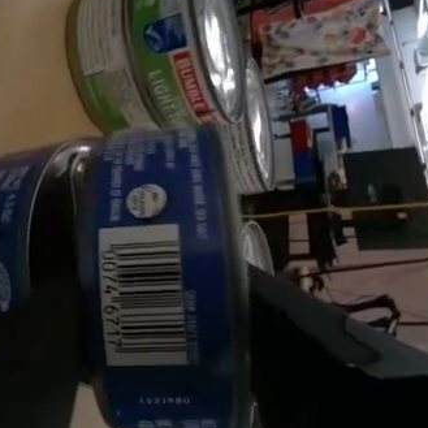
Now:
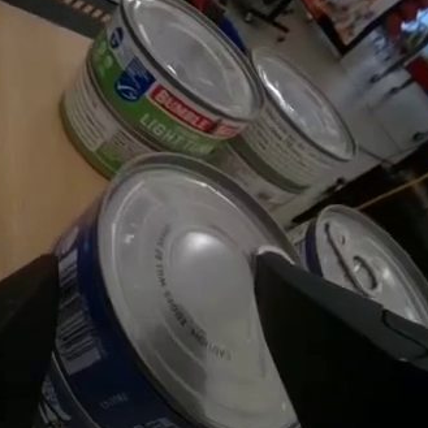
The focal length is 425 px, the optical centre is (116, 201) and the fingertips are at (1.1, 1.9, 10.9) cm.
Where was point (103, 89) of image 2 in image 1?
[131, 22]
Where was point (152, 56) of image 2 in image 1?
[196, 22]
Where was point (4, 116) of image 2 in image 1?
out of view
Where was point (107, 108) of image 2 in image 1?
[124, 42]
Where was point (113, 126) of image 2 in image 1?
[121, 63]
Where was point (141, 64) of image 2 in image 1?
[182, 23]
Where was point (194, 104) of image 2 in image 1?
[204, 85]
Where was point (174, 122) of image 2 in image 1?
[178, 91]
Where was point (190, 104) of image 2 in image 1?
[201, 84]
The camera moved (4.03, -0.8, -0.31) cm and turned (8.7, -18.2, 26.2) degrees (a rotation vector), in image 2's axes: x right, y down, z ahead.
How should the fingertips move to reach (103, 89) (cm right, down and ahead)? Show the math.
In image 1: (131, 22)
Lens distortion: small
Without the rotation = (131, 22) rotated by (-8.7, 18.2, -26.2) degrees = (196, 69)
Shift in x = 196 − 103 = 93 px
Pixels from centre = 196 − 116 = 80 px
Depth = (focal length × move right − pixels from centre × move ahead) ÷ shift = (425 × 4.03 − 80 × (-0.31)) ÷ 93 = (1712.75 − (-24.8)) ÷ 93 = 1737.55 ÷ 93 = 18.7 cm
Right of the camera = (x − centre x) × depth ÷ focal length = (103 − 116) × 18.7 ÷ 425 = -0.6 cm
Down from the camera = (y − centre y) × depth ÷ focal length = (89 − 201) × 18.7 ÷ 425 = -4.9 cm
Offset = (right, down, depth) − fingertips = (-0.6, -4.9, 18.7) − (1.1, 1.9, 10.9) = (-1.7, -6.8, 7.8) cm
Would the fingertips close on that exact spot? no
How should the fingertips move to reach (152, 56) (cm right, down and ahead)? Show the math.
In image 1: (196, 22)
Lens distortion: small
Without the rotation = (196, 22) rotated by (-8.7, 18.2, -26.2) degrees = (256, 33)
Shift in x = 256 − 152 = 104 px
Pixels from centre = 256 − 116 = 140 px
Depth = (focal length × move right − pixels from centre × move ahead) ÷ shift = (425 × 4.03 − 140 × (-0.31)) ÷ 104 = (1712.75 − (-43.4)) ÷ 104 = 1756.15 ÷ 104 = 16.9 cm
Right of the camera = (x − centre x) × depth ÷ focal length = (152 − 116) × 16.9 ÷ 425 = 1.4 cm
Down from the camera = (y − centre y) × depth ÷ focal length = (56 − 201) × 16.9 ÷ 425 = -5.8 cm
Offset = (right, down, depth) − fingertips = (1.4, -5.8, 16.9) − (1.1, 1.9, 10.9) = (0.3, -7.7, 6.0) cm
Would the fingertips close on that exact spot? no
